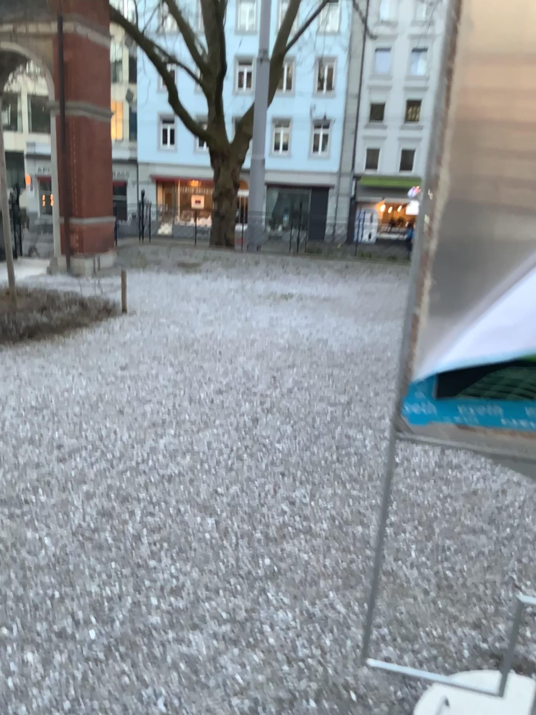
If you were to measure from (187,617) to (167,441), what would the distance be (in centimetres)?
166

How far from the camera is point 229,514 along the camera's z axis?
9.56 ft

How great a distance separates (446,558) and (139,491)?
1.56m

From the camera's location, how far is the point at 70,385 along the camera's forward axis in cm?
475

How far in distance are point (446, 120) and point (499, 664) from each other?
5.90 feet

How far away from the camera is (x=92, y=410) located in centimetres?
423

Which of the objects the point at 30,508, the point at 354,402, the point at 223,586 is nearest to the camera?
the point at 223,586

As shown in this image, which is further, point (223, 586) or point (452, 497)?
point (452, 497)

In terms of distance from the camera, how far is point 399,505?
10.1ft

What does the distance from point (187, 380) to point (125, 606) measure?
9.39ft

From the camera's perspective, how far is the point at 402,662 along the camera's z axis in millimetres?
2045

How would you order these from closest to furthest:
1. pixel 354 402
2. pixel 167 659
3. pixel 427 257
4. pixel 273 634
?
pixel 427 257, pixel 167 659, pixel 273 634, pixel 354 402

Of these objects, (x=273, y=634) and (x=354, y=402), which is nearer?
(x=273, y=634)

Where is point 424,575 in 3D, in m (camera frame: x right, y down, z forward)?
(0.68, 0.97, 2.52)

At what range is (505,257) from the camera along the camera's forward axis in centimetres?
132

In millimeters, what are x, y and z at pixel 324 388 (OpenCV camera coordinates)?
(477, 323, 4914)

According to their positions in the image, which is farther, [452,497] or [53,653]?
[452,497]

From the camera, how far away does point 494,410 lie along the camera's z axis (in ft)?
4.61

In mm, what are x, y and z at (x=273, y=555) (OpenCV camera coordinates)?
(30, 911, 2592)

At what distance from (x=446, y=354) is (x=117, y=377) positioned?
13.2 feet

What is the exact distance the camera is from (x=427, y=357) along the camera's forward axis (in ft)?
4.50

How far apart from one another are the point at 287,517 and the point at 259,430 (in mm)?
1121

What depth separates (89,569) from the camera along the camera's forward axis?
7.93 feet
